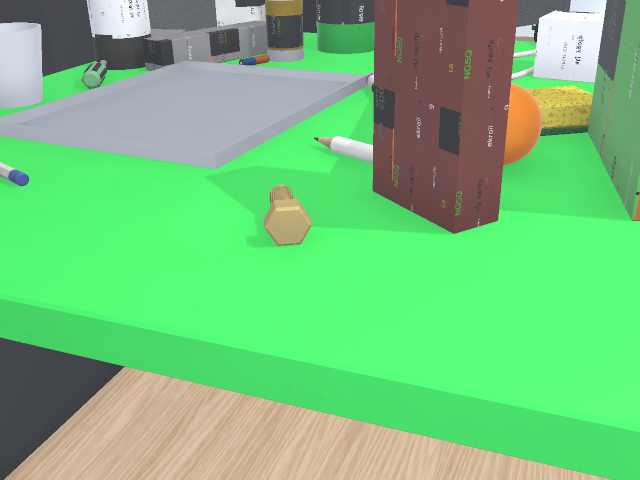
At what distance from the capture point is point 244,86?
0.803 meters

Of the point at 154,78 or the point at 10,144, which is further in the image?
the point at 154,78

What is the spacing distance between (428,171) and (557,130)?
230 millimetres

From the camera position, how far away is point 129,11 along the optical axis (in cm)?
89.5

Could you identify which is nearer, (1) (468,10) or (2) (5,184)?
(1) (468,10)

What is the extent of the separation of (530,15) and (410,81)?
215.57 inches

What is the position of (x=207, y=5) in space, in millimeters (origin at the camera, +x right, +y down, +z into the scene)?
(-629, -1310, 3922)

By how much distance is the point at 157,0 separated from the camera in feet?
12.319

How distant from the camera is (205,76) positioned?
857 mm

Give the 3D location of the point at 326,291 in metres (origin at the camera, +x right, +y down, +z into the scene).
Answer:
(0.003, 0.027, 0.373)

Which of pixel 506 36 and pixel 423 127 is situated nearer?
pixel 506 36

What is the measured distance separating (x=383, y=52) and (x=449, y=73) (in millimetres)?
65

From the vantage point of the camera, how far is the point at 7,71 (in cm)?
72.7

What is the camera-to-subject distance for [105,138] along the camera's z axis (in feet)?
1.953

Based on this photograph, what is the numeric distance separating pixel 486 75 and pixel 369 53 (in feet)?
1.999

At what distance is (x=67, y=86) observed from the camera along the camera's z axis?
837 mm

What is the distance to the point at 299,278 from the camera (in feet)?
1.270
